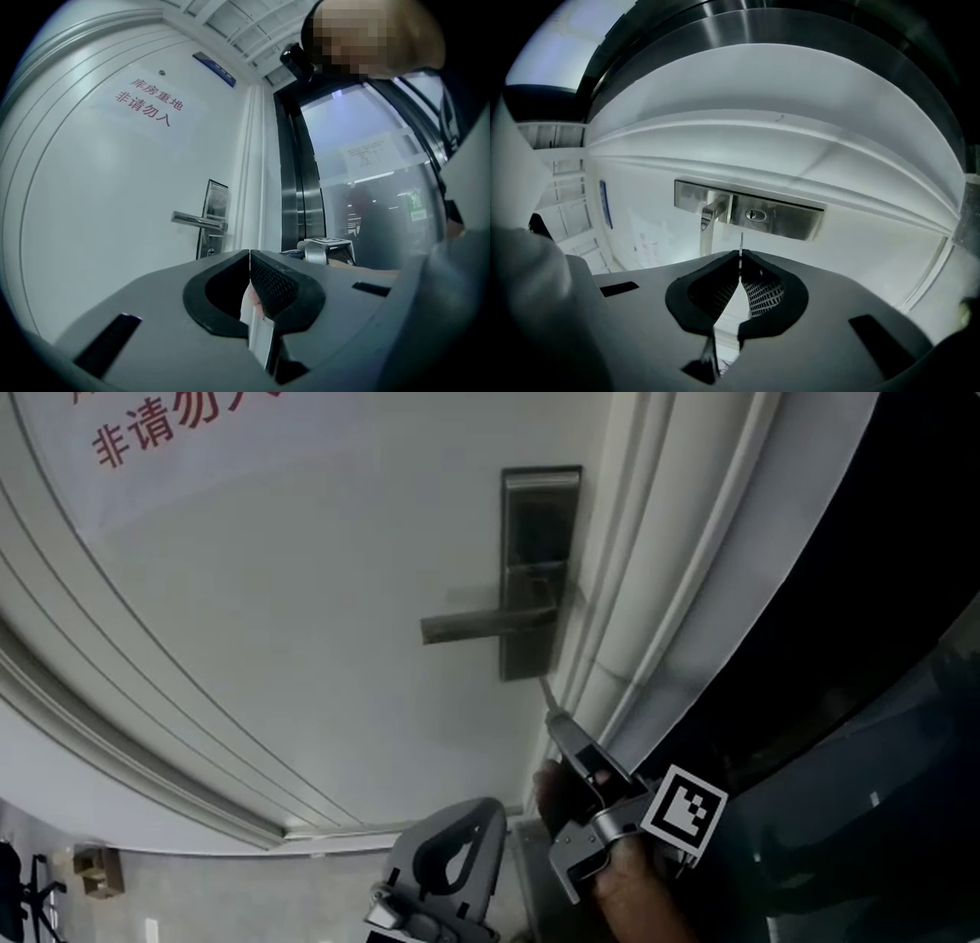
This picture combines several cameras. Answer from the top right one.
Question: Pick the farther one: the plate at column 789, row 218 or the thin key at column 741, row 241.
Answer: the thin key

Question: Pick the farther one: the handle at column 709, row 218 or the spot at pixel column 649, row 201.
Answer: the spot at pixel column 649, row 201

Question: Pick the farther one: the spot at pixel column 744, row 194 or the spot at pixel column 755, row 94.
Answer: the spot at pixel column 744, row 194

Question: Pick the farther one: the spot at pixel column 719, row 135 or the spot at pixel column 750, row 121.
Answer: the spot at pixel column 719, row 135

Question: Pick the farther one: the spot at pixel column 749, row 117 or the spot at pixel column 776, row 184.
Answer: the spot at pixel column 776, row 184

